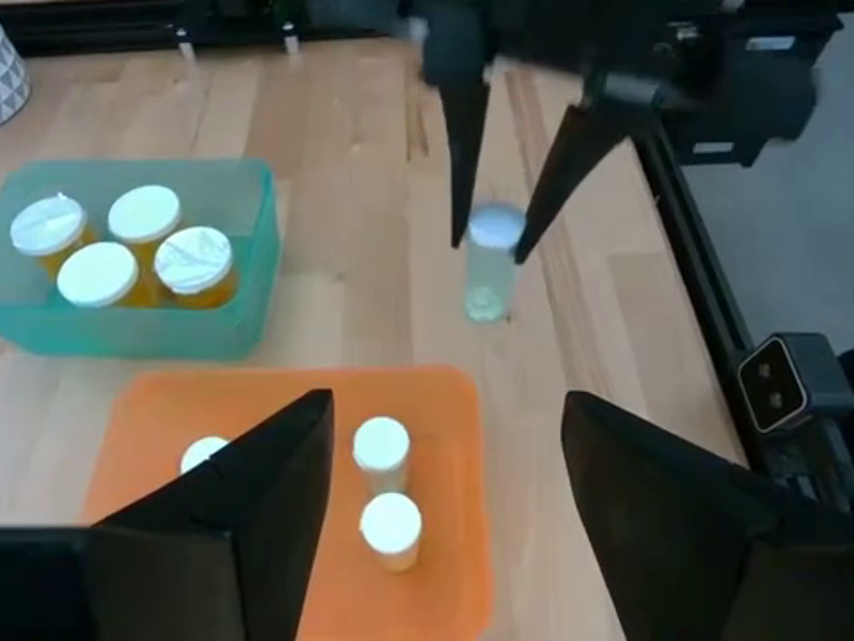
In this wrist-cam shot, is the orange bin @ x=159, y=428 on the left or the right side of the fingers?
Left
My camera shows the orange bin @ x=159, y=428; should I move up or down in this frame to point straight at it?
Down
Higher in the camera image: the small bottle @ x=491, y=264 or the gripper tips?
The small bottle @ x=491, y=264
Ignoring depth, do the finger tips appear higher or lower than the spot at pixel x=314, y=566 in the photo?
Higher
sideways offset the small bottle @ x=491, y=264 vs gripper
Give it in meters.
Right 0.038 m
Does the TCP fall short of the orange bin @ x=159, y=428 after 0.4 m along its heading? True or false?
False
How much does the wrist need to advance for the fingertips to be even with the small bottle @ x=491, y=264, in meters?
Approximately 0.186 m
